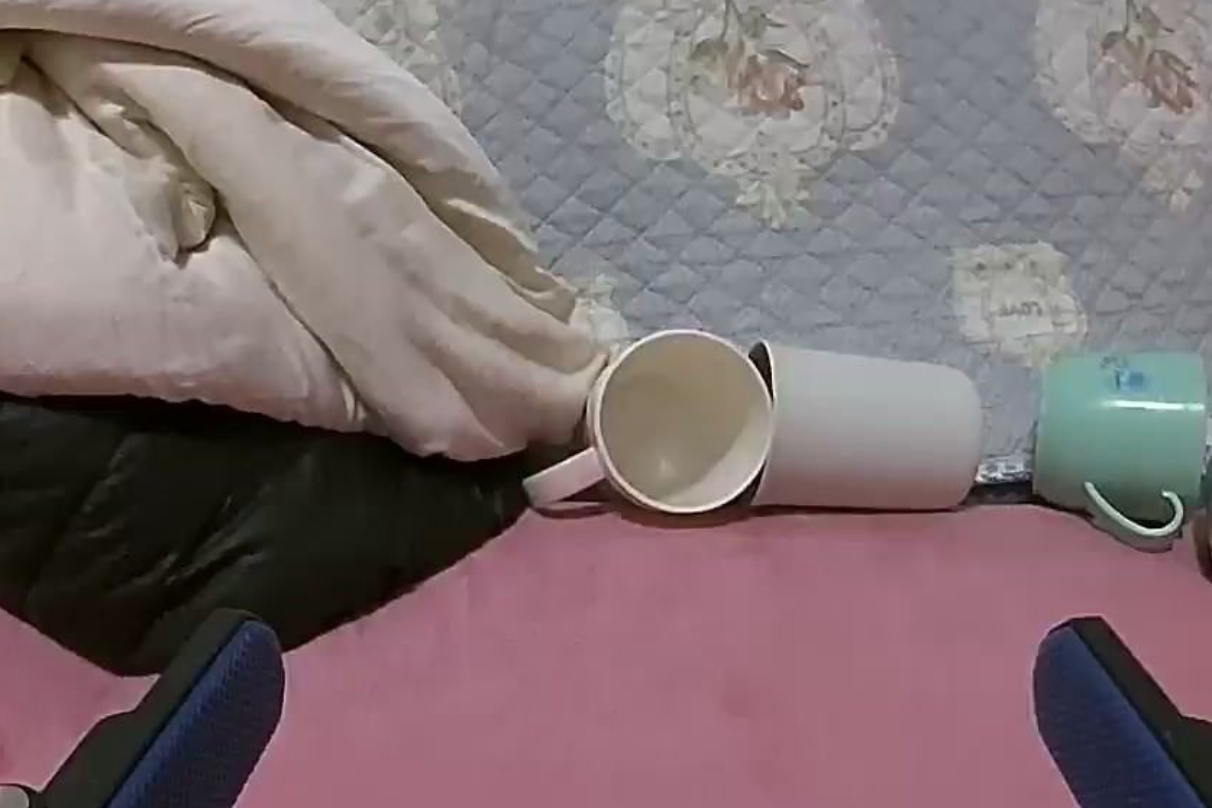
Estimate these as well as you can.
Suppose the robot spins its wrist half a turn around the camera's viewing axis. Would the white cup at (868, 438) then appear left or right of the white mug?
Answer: left
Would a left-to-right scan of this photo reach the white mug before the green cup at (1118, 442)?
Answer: yes
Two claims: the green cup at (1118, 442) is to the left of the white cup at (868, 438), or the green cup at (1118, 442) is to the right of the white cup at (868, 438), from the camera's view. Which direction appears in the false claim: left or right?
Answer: left
